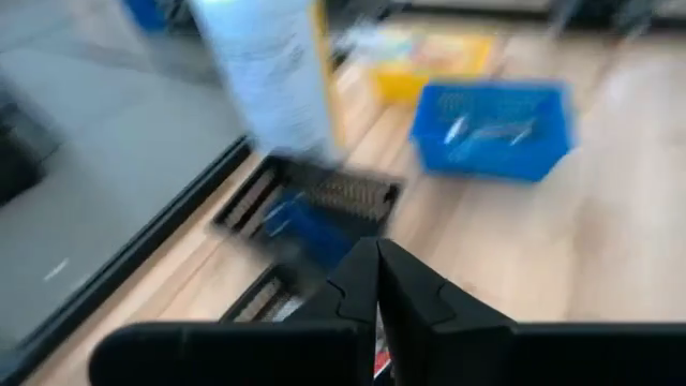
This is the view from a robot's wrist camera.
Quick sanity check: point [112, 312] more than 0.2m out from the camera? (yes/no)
yes
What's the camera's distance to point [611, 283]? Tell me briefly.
I'd estimate 0.283m.
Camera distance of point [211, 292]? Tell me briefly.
Point [211, 292] sits about 0.333m away.
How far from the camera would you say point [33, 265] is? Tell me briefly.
1.563m or so.
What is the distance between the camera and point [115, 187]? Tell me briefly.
1.847m, roughly.
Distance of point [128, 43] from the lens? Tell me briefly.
Estimated at 3.235m.
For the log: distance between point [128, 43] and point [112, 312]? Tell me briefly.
Somewhere around 3.760m.
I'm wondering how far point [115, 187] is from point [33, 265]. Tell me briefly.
Close to 0.496m.
